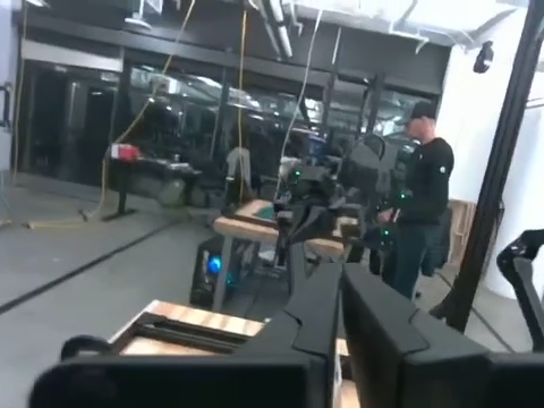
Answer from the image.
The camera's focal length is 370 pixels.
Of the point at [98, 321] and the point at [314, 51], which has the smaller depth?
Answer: the point at [98, 321]
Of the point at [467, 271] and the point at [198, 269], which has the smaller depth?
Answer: the point at [467, 271]
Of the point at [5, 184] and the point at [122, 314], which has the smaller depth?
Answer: the point at [122, 314]
